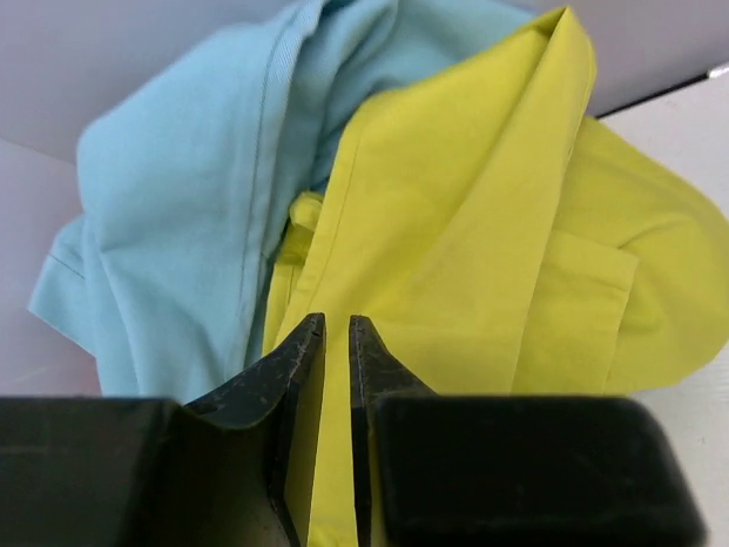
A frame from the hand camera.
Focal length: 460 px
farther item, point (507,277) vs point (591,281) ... point (591,281)
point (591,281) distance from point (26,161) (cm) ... 42.6
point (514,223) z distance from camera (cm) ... 23.1
